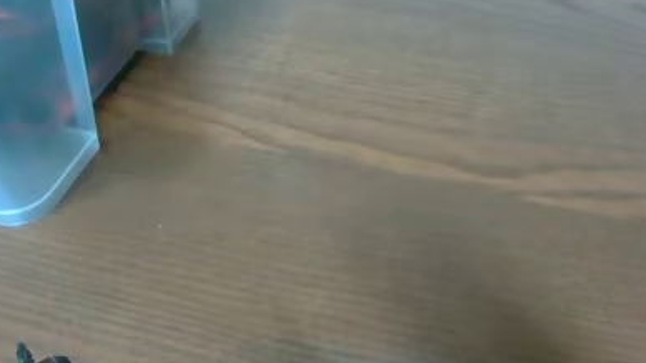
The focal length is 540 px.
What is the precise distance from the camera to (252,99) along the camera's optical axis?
36.5 cm

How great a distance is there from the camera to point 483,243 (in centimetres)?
28.5

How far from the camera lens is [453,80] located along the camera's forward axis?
0.389 m

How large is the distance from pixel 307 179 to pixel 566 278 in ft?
0.491

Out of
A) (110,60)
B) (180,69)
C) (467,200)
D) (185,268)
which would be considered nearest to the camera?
(185,268)

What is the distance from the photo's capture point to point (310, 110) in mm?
359

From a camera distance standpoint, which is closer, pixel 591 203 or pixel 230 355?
pixel 230 355

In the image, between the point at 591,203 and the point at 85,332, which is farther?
the point at 591,203

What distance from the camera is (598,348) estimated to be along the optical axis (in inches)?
9.54

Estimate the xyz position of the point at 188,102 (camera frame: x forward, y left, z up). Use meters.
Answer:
(0.359, 0.087, 0.051)

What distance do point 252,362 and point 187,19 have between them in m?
0.284

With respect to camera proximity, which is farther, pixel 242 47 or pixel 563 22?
pixel 563 22

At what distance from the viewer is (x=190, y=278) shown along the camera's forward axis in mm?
262

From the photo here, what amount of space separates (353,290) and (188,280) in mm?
80

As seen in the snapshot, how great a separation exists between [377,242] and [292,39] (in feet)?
0.664

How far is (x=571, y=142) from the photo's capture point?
1.136 ft

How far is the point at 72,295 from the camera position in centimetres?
25.3

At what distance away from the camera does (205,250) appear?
0.900ft

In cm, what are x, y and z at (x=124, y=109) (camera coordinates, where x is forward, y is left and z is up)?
(35.1, 12.6, 4.6)

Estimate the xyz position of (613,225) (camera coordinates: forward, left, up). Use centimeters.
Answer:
(29.7, -16.4, -2.5)

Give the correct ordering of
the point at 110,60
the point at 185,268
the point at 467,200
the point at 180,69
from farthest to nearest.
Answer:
the point at 180,69, the point at 110,60, the point at 467,200, the point at 185,268

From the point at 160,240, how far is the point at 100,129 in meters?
0.100

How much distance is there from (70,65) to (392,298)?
20.1cm
